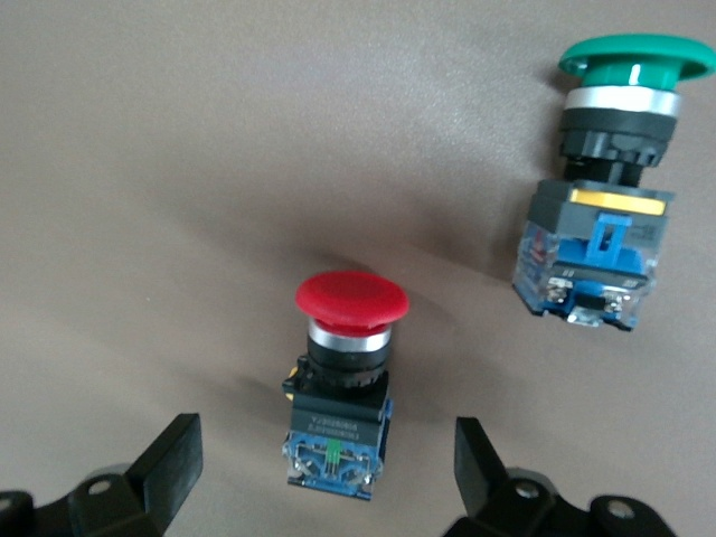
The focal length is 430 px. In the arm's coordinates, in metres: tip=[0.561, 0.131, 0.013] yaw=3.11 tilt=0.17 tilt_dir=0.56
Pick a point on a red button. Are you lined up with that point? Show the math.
Red button: pixel (354, 302)
Going straight down, the gripper lands at: (332, 427)
Offset right in the image ≈ 0.010 m
Offset up in the image ≈ 0.052 m
Image right, in the arm's axes = (cos(yaw), sin(yaw)) = (cos(3.11), sin(3.11)) = (-1.000, 0.032)
Image up, in the arm's axes = (-sin(yaw), cos(yaw)) = (-0.032, -1.000)
Move = offset right * image right + offset up * image up = 0.010 * (-1.000, 0.032) + 0.052 * (-0.032, -1.000) = (-0.012, -0.052) m
Target = tip + move = (0.561, 0.131) + (-0.012, -0.052) = (0.549, 0.079) m
Length of the move = sqrt((-0.012)^2 + (-0.052)^2) = 0.053 m
Lined up (within 0.02 m)? 0.053 >= 0.02, so no
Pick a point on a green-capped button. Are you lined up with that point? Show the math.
Green-capped button: pixel (650, 60)
Going straight down, the gripper lands at: (332, 427)
Offset right in the image ≈ 0.090 m
Offset up in the image ≈ 0.122 m
Image right, in the arm's axes = (cos(yaw), sin(yaw)) = (cos(3.11), sin(3.11)) = (-1.000, 0.032)
Image up, in the arm's axes = (-sin(yaw), cos(yaw)) = (-0.032, -1.000)
Move = offset right * image right + offset up * image up = 0.090 * (-1.000, 0.032) + 0.122 * (-0.032, -1.000) = (-0.094, -0.119) m
Target = tip + move = (0.561, 0.131) + (-0.094, -0.119) = (0.467, 0.012) m
Length of the move = sqrt((-0.094)^2 + (-0.119)^2) = 0.152 m
Lined up (within 0.02 m)? 0.152 >= 0.02, so no
